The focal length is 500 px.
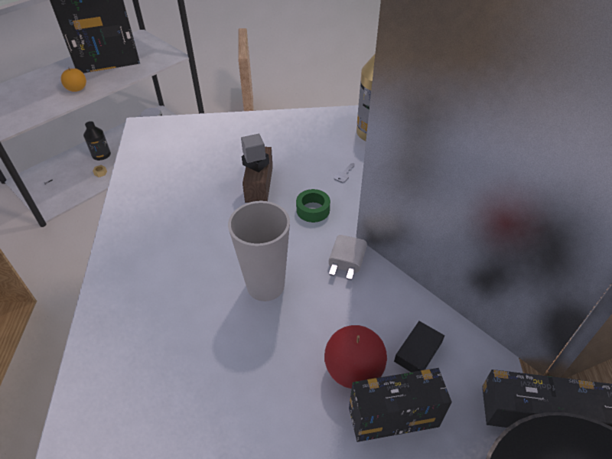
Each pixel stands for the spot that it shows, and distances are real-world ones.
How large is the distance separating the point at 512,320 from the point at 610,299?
0.112 metres

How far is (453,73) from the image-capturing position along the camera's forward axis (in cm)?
42.1

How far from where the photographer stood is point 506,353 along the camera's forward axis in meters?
0.552

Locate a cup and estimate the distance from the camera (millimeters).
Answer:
[261,257], 527 millimeters

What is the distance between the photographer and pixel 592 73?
0.339 meters

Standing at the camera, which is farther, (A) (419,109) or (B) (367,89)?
(B) (367,89)

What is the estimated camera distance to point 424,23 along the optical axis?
0.418 metres

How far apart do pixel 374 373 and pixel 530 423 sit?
14.4 centimetres

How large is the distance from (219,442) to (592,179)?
405 millimetres

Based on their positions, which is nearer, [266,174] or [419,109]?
[419,109]

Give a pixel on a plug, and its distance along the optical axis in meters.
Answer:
[347, 255], 0.624 meters

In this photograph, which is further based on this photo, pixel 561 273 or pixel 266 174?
pixel 266 174

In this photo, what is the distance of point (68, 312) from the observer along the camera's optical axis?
1362 mm

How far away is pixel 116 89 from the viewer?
1.527 m

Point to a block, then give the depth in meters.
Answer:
(258, 181), 0.687 meters

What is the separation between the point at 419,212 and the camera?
546 mm

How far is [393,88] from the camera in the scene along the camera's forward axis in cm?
48.1

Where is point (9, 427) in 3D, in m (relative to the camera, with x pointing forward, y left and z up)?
(1.149, 0.686, -0.457)

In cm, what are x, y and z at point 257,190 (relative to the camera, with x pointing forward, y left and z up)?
(69.6, 6.8, 5.4)

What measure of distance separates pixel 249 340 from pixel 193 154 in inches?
13.97
